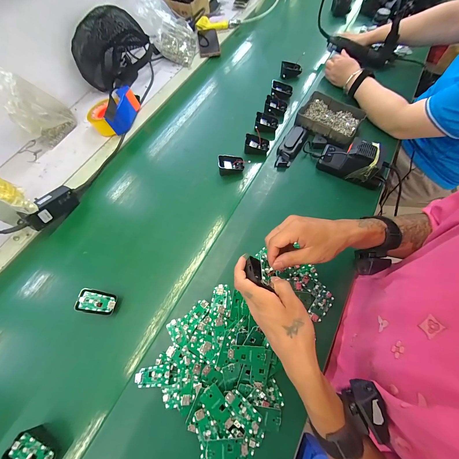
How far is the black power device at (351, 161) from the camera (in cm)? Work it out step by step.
Edges: (325, 148), (385, 170)
Actual span ≈ 15.6 cm
Apparent span = √((385 − 325)² + (170 − 148)²) = 64 px
Focal length ≈ 210 px
Distance = focal length × actual span ÷ apparent span = 210 × 15.6 ÷ 64 = 51.2 cm
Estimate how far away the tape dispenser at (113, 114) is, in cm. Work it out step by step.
Edges: (97, 131), (137, 95)
Actual span ≈ 16.2 cm
Apparent span = √((137 − 97)² + (131 − 95)²) = 54 px
Distance = focal length × actual span ÷ apparent span = 210 × 16.2 ÷ 54 = 63.0 cm
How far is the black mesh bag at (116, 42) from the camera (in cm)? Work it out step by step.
Edges: (80, 21), (136, 78)
Actual span ≈ 26.4 cm
Apparent span = √((136 − 80)² + (78 − 21)²) = 80 px
Distance = focal length × actual span ÷ apparent span = 210 × 26.4 ÷ 80 = 69.3 cm
